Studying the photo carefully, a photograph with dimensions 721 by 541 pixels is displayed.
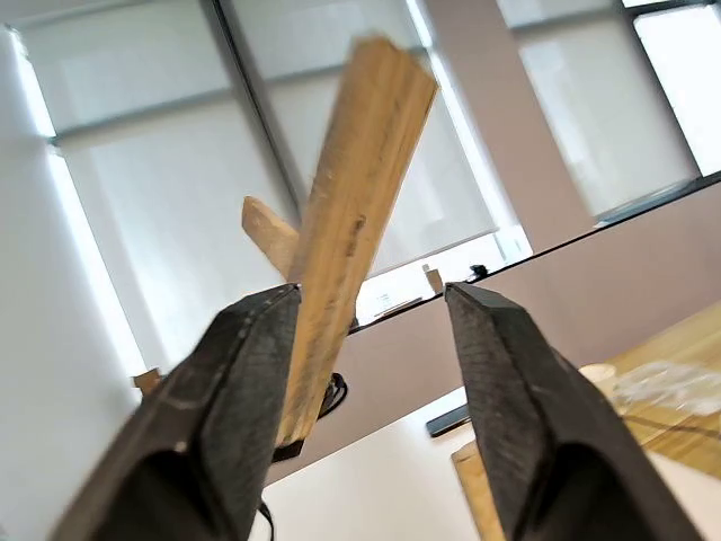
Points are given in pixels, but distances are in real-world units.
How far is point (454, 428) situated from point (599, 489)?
0.840 meters

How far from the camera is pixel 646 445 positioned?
521 millimetres

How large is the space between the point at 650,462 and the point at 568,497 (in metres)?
0.014

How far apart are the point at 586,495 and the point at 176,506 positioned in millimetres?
66

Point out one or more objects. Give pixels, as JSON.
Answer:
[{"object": "wooden leg", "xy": [356, 192]}]

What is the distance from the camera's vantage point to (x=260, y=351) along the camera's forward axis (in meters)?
0.072

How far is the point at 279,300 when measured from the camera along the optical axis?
0.084m

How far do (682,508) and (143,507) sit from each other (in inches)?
2.92

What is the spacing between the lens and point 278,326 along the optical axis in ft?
0.272

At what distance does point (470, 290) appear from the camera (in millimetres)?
89

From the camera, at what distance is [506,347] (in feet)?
0.210

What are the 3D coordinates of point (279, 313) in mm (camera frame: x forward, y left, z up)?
(84, 21, -7)

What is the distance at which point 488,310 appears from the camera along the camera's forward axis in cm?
7.2

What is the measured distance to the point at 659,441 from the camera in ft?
1.697

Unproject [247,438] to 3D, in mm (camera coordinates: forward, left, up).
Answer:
(67, 23, -31)
